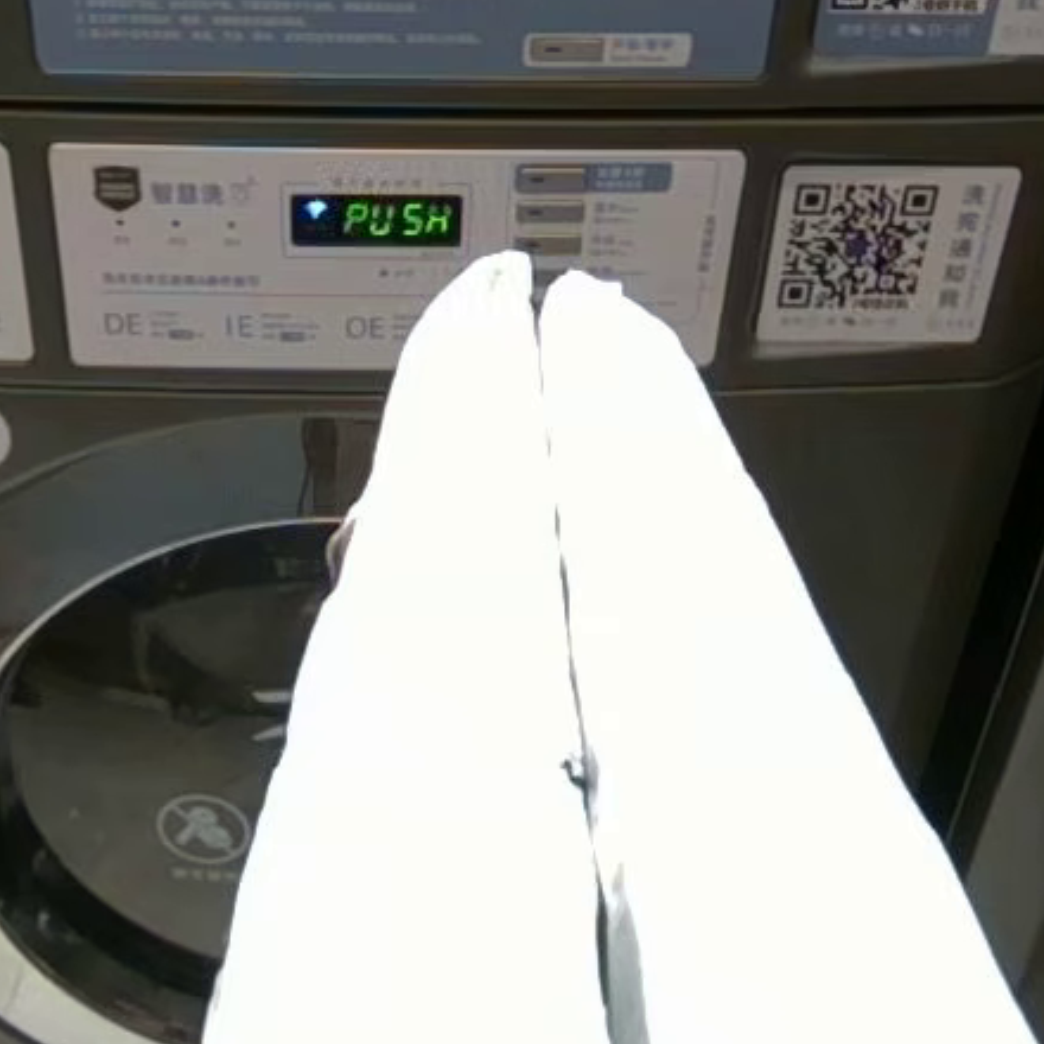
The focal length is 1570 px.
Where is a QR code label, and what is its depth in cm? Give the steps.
Pixel: (881, 226)
Opposite edges: (771, 253), (996, 258)
Size in pixels = sqrt((996 - 771)**2 + (258 - 253)**2) = 225 px
Physical size ~ 10.0 cm
Distance from the camera = focal length * physical size / size in pixels = 1570 * 10.0 / 225 = 69.8 cm
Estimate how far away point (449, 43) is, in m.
0.595
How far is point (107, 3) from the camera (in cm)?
58.4
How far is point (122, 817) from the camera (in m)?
0.876
